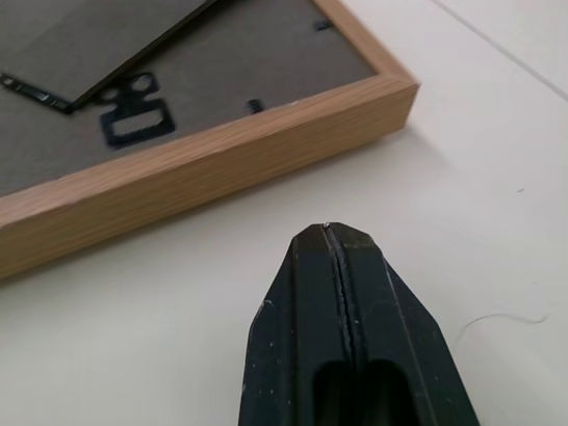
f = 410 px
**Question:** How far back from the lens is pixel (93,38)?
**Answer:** The distance from the camera to pixel (93,38) is 16.3 cm.

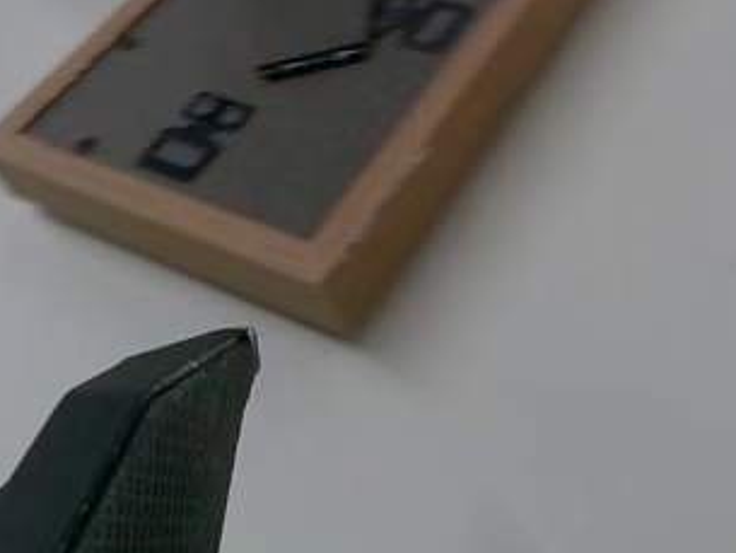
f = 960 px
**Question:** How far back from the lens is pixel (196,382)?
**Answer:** The distance from the camera to pixel (196,382) is 8.7 cm.

